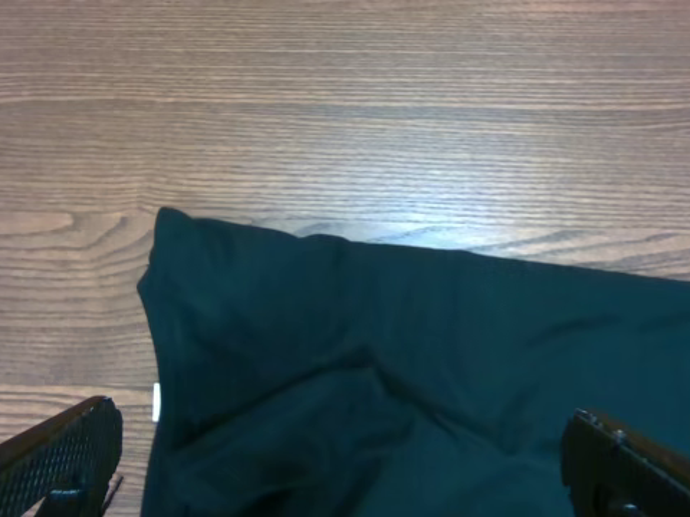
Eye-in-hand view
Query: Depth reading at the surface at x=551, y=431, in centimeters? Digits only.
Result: 32.3
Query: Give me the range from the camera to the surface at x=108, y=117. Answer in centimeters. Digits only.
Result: 34.8
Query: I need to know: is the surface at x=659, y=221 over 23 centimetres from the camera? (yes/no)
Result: yes
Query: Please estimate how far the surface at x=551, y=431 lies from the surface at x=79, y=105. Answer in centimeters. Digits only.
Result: 41.7
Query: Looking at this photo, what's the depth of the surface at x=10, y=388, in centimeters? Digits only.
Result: 32.0
